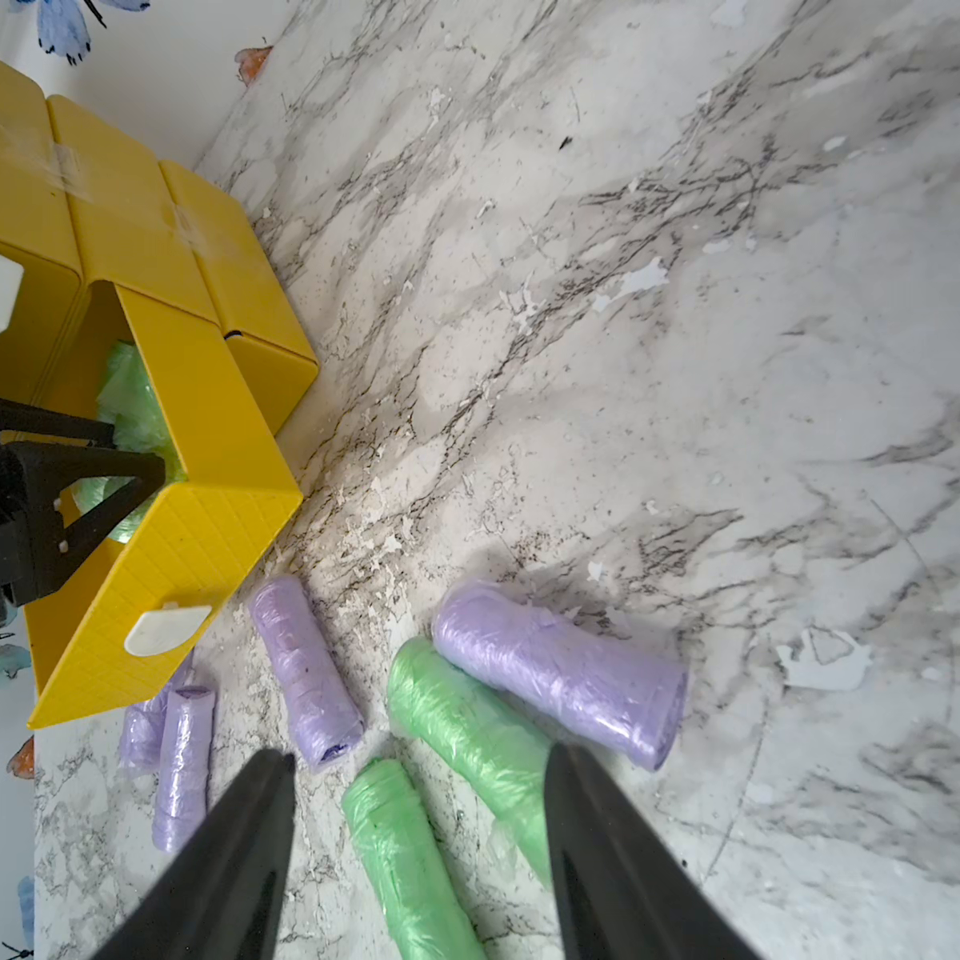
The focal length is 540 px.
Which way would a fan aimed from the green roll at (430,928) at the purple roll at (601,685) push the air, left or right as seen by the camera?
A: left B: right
B
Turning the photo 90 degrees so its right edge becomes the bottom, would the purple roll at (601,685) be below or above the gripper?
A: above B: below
B
